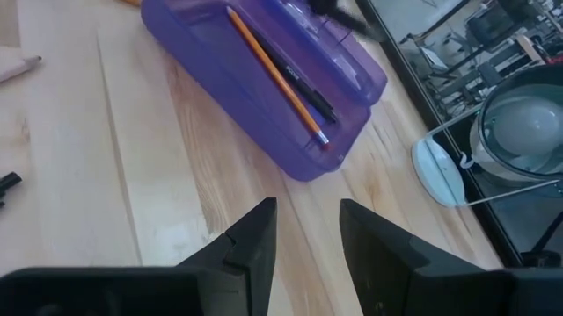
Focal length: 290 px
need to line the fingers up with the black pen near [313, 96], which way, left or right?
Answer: right
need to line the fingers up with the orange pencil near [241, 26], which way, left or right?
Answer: left
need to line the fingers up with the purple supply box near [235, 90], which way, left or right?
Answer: left
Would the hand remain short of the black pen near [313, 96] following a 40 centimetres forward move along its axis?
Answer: no
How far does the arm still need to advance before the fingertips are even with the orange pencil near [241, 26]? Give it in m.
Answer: approx. 0.24 metres
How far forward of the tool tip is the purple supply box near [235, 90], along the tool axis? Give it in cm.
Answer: approx. 13 centimetres
